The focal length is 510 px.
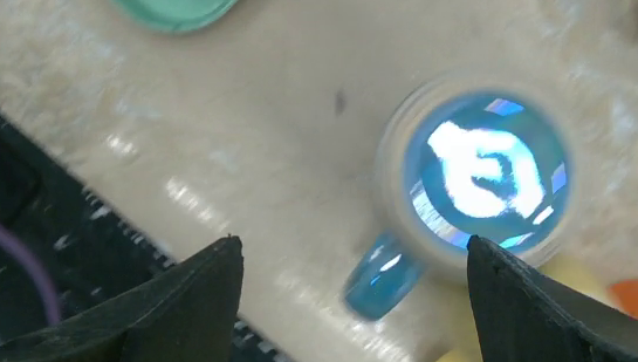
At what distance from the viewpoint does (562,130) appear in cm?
18.2

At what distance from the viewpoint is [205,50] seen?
0.316m

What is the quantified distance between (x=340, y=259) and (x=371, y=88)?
105 millimetres

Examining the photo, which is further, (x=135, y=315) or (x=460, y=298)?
(x=460, y=298)

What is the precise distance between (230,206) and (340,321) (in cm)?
9.8

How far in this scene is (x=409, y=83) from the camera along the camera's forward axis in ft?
0.985

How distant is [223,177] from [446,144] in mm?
168

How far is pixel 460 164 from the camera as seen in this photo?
0.187 metres

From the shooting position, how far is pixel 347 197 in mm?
308

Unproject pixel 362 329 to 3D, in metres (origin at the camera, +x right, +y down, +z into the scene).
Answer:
(0.027, 0.091, 0.310)

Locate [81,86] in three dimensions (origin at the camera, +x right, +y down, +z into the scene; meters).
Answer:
(-0.147, -0.059, 0.327)

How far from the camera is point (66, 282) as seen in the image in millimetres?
328

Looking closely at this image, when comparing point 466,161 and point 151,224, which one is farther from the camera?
point 151,224

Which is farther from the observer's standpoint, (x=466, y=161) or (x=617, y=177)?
(x=617, y=177)

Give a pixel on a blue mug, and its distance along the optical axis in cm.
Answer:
(484, 175), 18.5 cm

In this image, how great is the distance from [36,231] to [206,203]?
10.9 centimetres

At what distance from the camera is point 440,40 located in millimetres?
297

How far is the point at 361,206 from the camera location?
307mm
